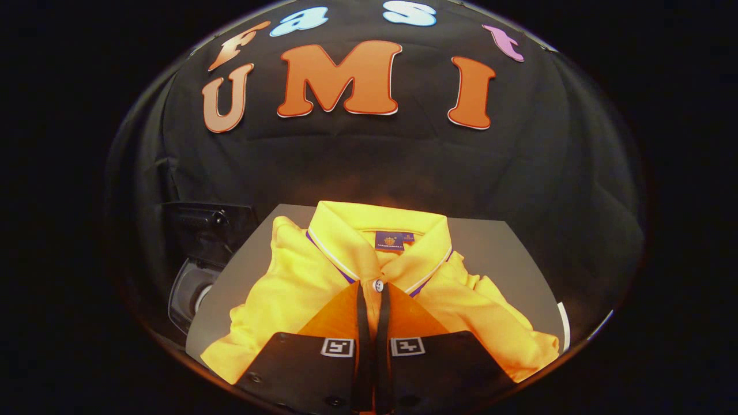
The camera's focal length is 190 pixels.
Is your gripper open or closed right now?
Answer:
My gripper is nearly closed, with only a narrow gap between the fingers.
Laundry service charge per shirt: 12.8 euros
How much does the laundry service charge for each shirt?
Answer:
The laundry service charges 12.8 euros per shirt.
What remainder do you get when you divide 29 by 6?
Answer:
Dividing 29 by 6 leaves a remainder of 5.
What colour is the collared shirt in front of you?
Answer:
The collared shirt is yellow.
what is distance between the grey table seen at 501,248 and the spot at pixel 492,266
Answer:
5.0 cm.
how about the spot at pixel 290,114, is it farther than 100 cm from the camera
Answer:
No.
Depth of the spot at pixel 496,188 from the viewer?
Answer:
62.5 cm.
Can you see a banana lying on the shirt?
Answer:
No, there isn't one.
